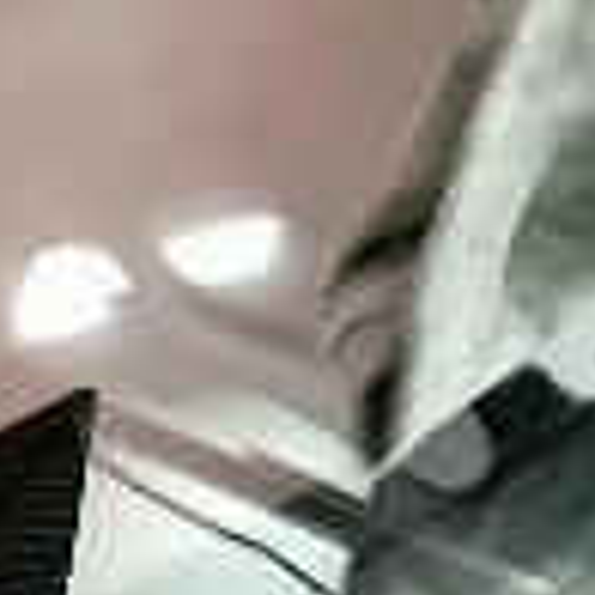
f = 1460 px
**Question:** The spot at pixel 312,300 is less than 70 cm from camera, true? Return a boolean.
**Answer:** True

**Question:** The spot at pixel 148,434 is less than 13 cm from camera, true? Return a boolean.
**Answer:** False

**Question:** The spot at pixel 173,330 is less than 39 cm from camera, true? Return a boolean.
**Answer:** True

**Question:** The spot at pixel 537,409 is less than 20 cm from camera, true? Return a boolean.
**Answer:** False

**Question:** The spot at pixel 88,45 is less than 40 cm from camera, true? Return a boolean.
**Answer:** True

